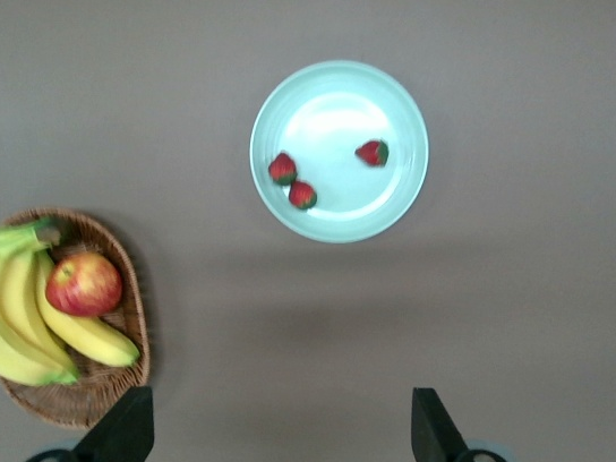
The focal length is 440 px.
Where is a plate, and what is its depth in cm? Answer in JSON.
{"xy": [331, 107], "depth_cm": 49.9}
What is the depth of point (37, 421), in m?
0.589
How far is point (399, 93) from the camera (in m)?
0.476
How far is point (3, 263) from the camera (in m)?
0.462
